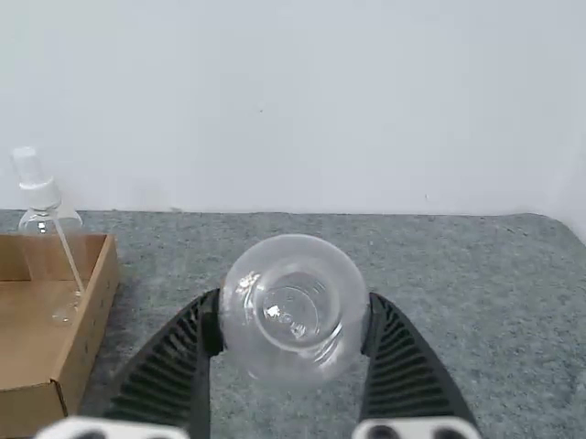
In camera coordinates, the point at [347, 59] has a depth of 0.45 m.
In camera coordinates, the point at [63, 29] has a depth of 0.41 m.
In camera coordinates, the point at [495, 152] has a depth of 0.54 m.
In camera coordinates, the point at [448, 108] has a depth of 0.50 m.
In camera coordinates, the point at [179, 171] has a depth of 0.51 m.
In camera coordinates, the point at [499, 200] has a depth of 0.59 m.
